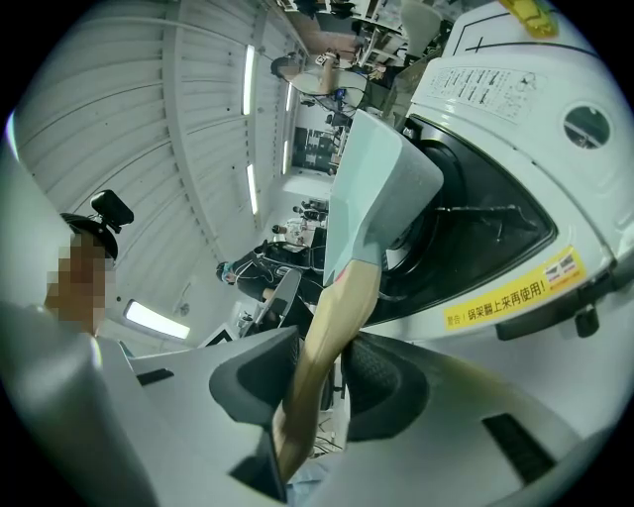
### Estimate the depth separation of the surface at [268, 227] relative to the surface at [211, 297]. In feet, please. Return JSON.
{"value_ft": 7.6}

### Estimate the distance from the camera to the surface at [217, 194]. In feet, please. Return JSON.
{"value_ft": 8.9}

### Quick one: depth of the surface at [245, 165] (feet)? Return JSON.
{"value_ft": 11.3}

### Determine whether the surface at [208, 173] is located at a distance greater than 3.6 feet from the camera. Return JSON.
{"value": true}

### please estimate depth for the surface at [227, 203]
In feet, please. Return JSON.
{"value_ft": 10.4}

### Guess how far the surface at [200, 332] is from the lens. In feet, please. Return JSON.
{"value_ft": 9.1}

### Can you estimate how far the surface at [268, 227] is from the surface at [227, 203] (feet)? Return JSON.
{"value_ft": 7.8}

